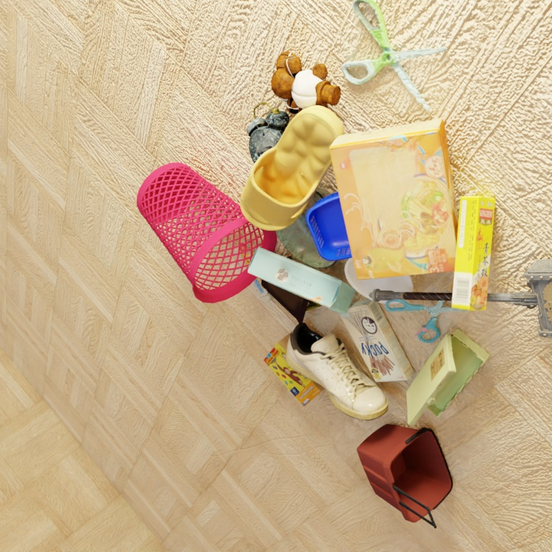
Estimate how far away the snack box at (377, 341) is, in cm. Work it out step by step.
Edges: (356, 302), (397, 381)
True size across the line of sight ≈ 15.4 cm
Size in pixels = √((397 - 356)² + (381 - 302)²) = 89 px
Focal length ≈ 700 px
Depth = focal length × true size / size in pixels = 700 × 15.4 / 89 = 121.1 cm
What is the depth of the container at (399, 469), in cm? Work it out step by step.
Edges: (405, 427), (406, 520)
True size across the line of sight ≈ 16.3 cm
Size in pixels = √((406 - 405)² + (520 - 427)²) = 93 px
Depth = focal length × true size / size in pixels = 700 × 16.3 / 93 = 122.7 cm
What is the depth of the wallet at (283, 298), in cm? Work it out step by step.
Edges: (261, 280), (303, 320)
True size across the line of sight ≈ 10.7 cm
Size in pixels = √((303 - 261)² + (320 - 280)²) = 58 px
Depth = focal length × true size / size in pixels = 700 × 10.7 / 58 = 129.1 cm
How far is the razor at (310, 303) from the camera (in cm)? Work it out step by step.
Edges: (289, 254), (305, 311)
True size across the line of sight ≈ 10.8 cm
Size in pixels = √((305 - 289)² + (311 - 254)²) = 59 px
Depth = focal length × true size / size in pixels = 700 × 10.8 / 59 = 128.1 cm
